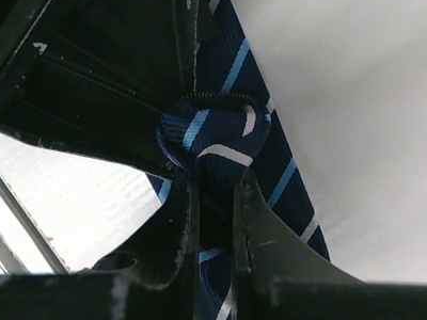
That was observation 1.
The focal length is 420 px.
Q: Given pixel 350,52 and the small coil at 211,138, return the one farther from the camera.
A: Pixel 350,52 is farther.
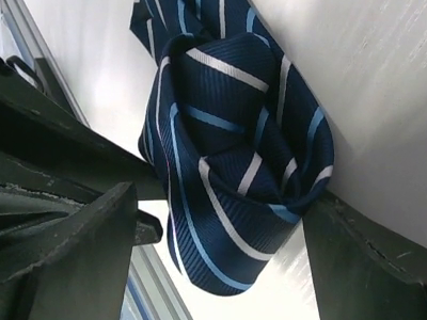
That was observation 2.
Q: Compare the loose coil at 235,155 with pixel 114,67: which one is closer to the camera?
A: The loose coil at 235,155 is closest.
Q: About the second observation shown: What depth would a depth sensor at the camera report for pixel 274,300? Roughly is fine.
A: Depth: 19 cm.
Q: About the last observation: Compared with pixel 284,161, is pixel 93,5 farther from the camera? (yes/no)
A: Yes.
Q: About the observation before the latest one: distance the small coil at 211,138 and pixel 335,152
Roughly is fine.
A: Close to 7 cm.
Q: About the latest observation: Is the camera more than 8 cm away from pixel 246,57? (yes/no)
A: Yes.
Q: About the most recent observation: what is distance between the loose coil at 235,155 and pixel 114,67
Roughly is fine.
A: Close to 18 cm.
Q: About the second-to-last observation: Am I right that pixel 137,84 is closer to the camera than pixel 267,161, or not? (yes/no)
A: Yes.
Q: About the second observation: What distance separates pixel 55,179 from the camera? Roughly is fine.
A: Depth: 16 cm.
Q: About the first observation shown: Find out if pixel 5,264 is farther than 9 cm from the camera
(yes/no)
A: Yes.
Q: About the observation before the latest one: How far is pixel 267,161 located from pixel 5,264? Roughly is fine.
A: Around 13 cm.
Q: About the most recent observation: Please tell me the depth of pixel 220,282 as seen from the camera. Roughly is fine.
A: Depth: 15 cm.
